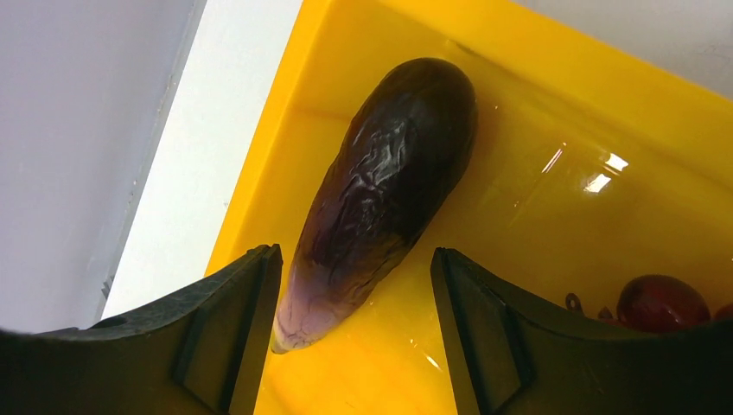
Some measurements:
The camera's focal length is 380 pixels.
Checking: how far is the spot at (455,171) from my camera right now?
[1] 4.8 inches
[2] 7.5 inches
1
Distance of the loose eggplant at (389,173) from the lens?
[1] 6.5 inches
[2] 4.4 inches
[3] 9.6 inches
2
Camera-to-spot at (210,335) range?
[1] 3.2 inches
[2] 5.9 inches
1
